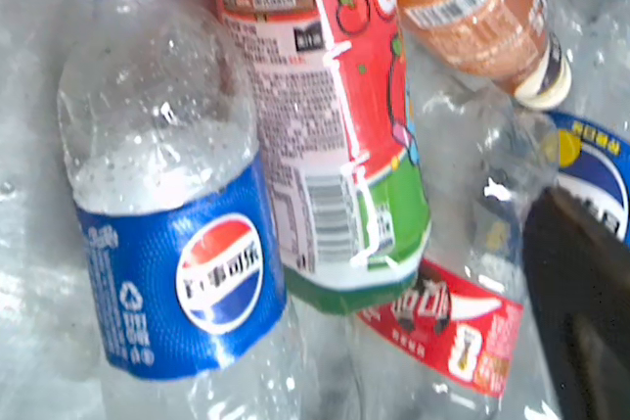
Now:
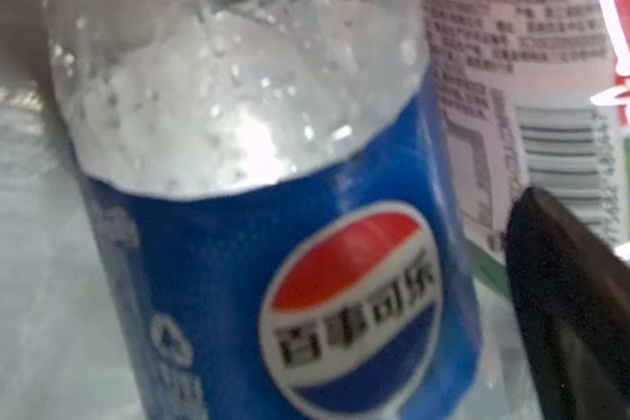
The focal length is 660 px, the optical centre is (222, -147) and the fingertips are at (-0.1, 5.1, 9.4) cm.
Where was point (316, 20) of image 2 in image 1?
[204, 126]
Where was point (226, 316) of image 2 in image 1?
[161, 274]
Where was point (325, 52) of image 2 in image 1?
[207, 140]
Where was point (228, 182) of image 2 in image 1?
[163, 205]
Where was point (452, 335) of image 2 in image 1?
[268, 290]
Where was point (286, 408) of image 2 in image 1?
[187, 321]
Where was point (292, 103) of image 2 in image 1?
[191, 166]
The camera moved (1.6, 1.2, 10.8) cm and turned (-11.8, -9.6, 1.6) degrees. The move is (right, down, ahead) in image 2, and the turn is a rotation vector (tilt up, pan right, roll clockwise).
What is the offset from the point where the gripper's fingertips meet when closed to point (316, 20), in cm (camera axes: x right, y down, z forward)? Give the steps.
Same point in image 1: (204, 126)
Lens distortion: small, but non-square pixels can throw off triangulation
Depth ≈ 8.2 cm
Right of the camera ≈ 1.2 cm
Down from the camera ≈ 1.9 cm
From the fingertips = (right, down, depth) − fingertips = (1.2, 1.9, 8.2) − (-0.1, 5.1, 9.4) = (1.3, -3.2, -1.2) cm
Would closing now pinch that exact spot? no
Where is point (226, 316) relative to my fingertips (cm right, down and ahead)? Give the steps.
Same point in image 1: (161, 274)
Lens distortion: small, but non-square pixels can throw off triangulation
Depth ≈ 8.2 cm
Right of the camera ≈ 0.1 cm
Down from the camera ≈ 5.4 cm
From the fingertips = (right, down, depth) − fingertips = (0.1, 5.4, 8.2) − (-0.1, 5.1, 9.4) = (0.2, 0.3, -1.2) cm
Would closing now pinch that exact spot? yes
